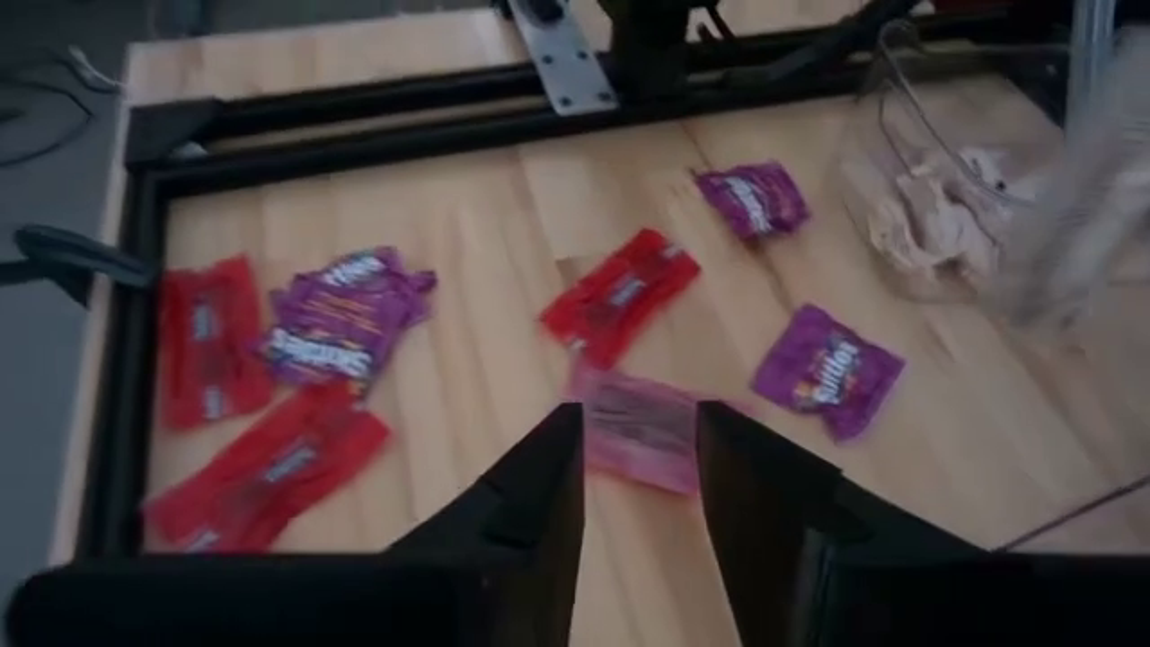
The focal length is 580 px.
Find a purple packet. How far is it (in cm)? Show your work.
Pixel: (829, 374)
Edges: (776, 343), (878, 406)
Span in pixels = √((878 - 776)² + (406 - 343)²) = 120 px
True span ≈ 7.1 cm
Depth = focal length × true span / span in pixels = 580 × 7.1 / 120 = 34.3 cm
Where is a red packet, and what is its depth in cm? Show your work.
Pixel: (597, 317)
Edges: (595, 269), (646, 320)
Span in pixels = √((646 - 595)² + (320 - 269)²) = 72 px
True span ≈ 4.8 cm
Depth = focal length × true span / span in pixels = 580 × 4.8 / 72 = 38.7 cm
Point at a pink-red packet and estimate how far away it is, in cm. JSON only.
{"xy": [636, 412], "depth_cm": 33.8}
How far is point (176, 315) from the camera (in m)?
0.347
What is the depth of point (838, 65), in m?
0.496
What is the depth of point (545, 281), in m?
0.385
